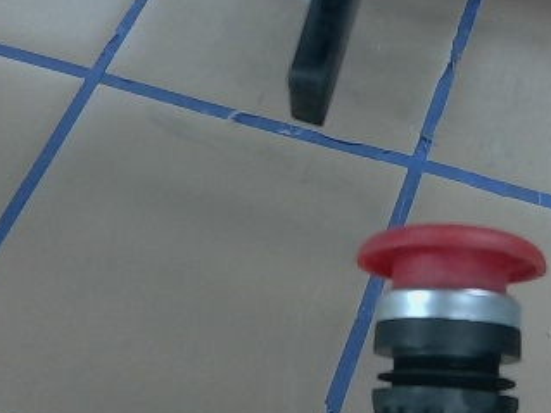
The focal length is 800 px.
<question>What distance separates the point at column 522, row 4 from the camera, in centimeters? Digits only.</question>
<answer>59.7</answer>
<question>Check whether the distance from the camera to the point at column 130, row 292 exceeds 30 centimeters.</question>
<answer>Yep</answer>
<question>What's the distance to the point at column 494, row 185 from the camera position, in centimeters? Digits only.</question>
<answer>51.9</answer>
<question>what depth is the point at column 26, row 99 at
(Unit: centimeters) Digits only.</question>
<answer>58.8</answer>
